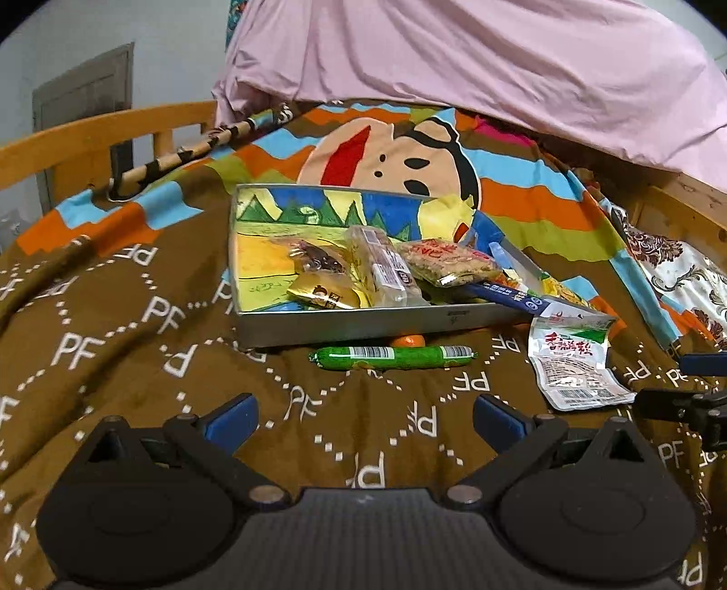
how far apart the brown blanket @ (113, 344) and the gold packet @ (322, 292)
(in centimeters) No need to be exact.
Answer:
17 cm
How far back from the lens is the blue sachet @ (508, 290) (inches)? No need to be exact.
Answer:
12 in
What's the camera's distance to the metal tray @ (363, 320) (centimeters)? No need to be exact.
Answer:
26 cm
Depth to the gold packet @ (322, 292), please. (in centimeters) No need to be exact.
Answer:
29 cm
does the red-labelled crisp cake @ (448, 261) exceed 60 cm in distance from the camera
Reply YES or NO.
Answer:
NO
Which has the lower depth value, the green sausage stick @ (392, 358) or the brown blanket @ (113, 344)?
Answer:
the brown blanket
